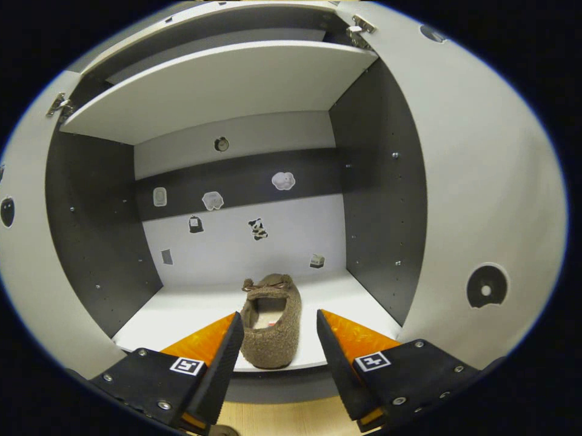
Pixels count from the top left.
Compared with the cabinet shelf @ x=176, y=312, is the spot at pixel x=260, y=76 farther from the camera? No
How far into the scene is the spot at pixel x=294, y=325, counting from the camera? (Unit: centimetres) Approximately 22.9 centimetres
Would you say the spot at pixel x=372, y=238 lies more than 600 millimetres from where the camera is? No
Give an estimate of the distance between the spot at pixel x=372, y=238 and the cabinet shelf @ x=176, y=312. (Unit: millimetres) Approximately 441 millimetres
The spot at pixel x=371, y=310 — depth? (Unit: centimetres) Approximately 30.2 centimetres
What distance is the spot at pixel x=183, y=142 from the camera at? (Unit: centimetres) Approximately 39.4 centimetres
